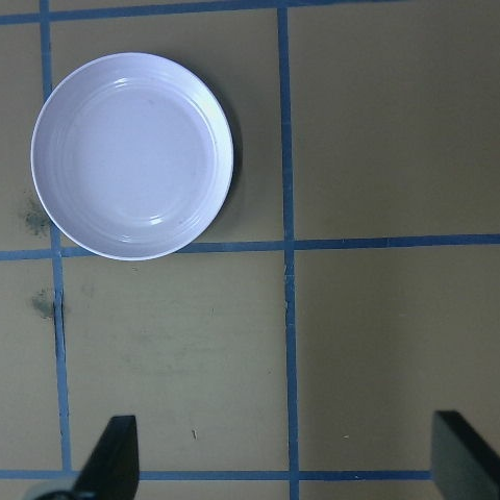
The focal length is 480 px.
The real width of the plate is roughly 19.7 cm.
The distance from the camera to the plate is 48.6 cm.
